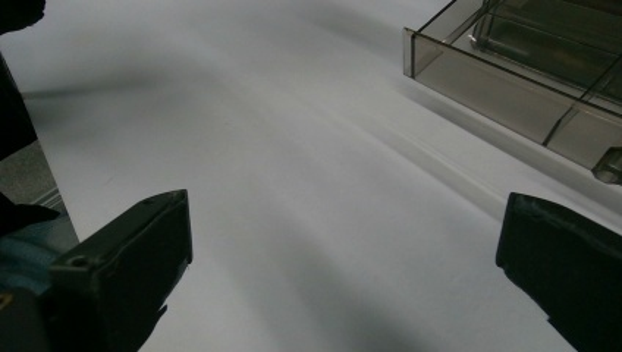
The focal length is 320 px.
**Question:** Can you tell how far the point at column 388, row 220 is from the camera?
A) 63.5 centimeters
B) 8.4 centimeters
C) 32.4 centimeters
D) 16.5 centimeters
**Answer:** D) 16.5 centimeters

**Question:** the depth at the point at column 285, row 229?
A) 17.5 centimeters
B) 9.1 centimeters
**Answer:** A) 17.5 centimeters

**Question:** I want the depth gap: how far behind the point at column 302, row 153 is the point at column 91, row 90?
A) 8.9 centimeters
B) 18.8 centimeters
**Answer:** A) 8.9 centimeters

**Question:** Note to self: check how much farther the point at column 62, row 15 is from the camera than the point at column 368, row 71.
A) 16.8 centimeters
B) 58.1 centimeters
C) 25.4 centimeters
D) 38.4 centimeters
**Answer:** A) 16.8 centimeters

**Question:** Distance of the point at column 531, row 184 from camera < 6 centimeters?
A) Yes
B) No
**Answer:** B) No

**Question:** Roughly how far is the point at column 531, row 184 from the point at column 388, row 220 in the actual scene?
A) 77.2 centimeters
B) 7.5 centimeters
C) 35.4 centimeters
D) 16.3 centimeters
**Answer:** B) 7.5 centimeters

